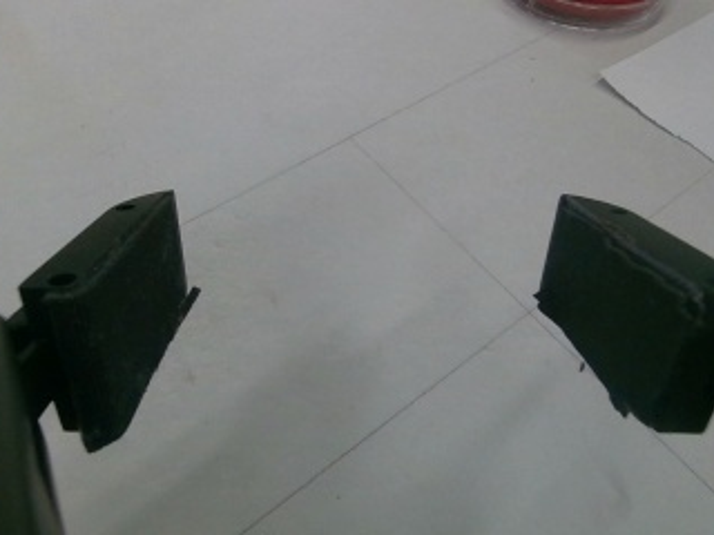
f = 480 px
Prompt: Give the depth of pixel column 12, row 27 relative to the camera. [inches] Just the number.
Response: 8.3

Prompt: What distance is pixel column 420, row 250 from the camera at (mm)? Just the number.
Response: 158

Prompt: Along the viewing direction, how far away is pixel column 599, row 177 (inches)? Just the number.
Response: 7.0

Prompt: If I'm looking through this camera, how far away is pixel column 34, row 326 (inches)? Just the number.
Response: 2.7

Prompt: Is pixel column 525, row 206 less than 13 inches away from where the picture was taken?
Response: yes

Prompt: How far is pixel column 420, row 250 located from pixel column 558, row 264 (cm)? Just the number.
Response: 6.2

